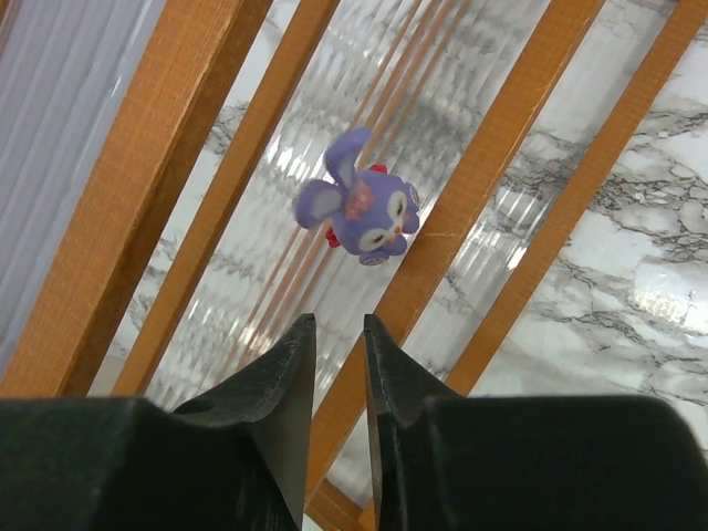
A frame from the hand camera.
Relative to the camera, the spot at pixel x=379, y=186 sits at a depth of 17.7 cm.
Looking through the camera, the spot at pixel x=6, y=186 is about 40.0 cm away.
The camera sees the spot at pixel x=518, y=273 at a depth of 31.8 cm.
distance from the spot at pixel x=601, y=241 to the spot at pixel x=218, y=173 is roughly 27.4 cm
